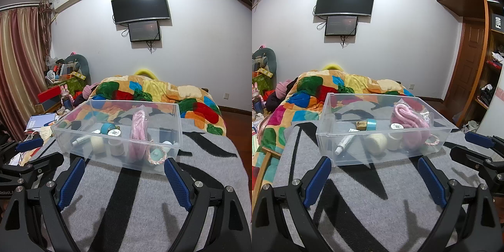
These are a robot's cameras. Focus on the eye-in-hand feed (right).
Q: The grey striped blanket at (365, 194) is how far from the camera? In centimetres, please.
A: 15.4 centimetres.
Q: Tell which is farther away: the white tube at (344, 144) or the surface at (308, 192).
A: The white tube at (344, 144).
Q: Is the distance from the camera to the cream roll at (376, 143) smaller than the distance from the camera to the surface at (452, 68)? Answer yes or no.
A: Yes.
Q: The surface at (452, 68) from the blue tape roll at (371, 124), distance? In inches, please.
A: 97.3 inches.
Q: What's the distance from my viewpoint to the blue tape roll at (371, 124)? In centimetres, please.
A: 24.4 centimetres.
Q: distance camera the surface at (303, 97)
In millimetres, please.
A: 532 millimetres.
